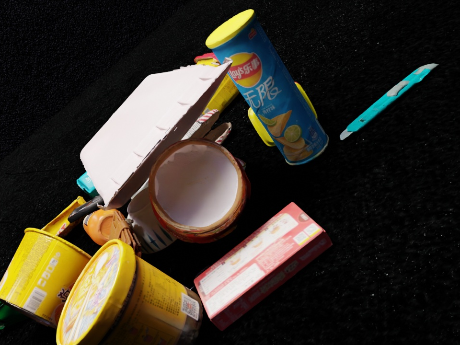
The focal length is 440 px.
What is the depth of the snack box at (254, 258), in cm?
49.2
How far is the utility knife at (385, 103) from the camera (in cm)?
59.6
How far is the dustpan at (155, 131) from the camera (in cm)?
61.0
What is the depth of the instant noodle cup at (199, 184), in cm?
55.1
